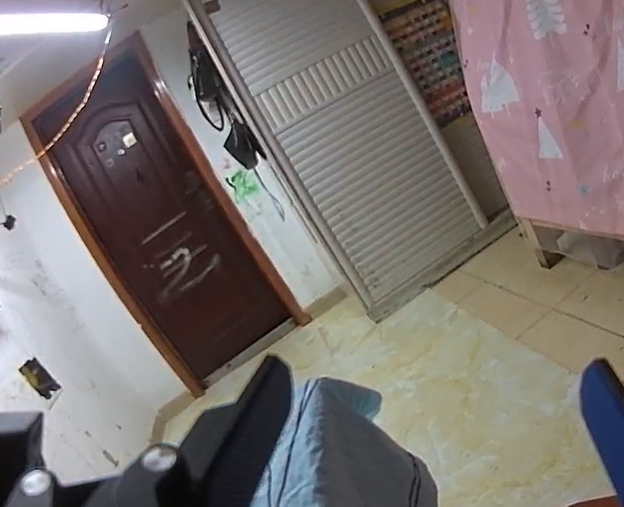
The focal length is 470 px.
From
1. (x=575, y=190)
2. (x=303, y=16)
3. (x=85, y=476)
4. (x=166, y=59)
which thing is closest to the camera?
(x=575, y=190)

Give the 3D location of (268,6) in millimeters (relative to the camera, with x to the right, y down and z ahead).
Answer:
(-262, -1149, 2009)

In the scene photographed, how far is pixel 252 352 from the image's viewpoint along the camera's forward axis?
2.89 metres

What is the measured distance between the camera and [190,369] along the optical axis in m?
2.87

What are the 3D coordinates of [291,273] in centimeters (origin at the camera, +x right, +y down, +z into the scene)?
(-12.4, 11.9, 286.2)

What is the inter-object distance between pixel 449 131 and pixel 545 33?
3.548 ft

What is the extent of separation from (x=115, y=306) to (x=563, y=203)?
2491 millimetres

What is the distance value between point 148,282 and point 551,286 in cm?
224.9

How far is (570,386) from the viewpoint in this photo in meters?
1.16

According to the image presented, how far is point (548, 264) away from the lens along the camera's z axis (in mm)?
1780

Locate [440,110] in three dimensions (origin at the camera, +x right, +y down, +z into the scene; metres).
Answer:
(0.627, -0.730, 2.235)

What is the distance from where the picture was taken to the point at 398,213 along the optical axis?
2248 mm

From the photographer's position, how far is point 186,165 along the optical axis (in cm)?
276.5

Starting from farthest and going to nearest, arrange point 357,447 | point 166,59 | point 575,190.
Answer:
point 166,59
point 575,190
point 357,447

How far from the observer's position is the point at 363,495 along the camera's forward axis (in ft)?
1.15

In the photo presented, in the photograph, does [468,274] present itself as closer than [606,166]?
No

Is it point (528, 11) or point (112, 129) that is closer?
point (528, 11)

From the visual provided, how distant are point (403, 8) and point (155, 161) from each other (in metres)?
1.67

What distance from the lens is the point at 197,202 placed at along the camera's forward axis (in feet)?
9.20

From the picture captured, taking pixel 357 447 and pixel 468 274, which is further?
pixel 468 274

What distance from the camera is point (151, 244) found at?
9.104 ft

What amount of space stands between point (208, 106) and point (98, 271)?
3.970ft

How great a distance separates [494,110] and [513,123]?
0.348 feet
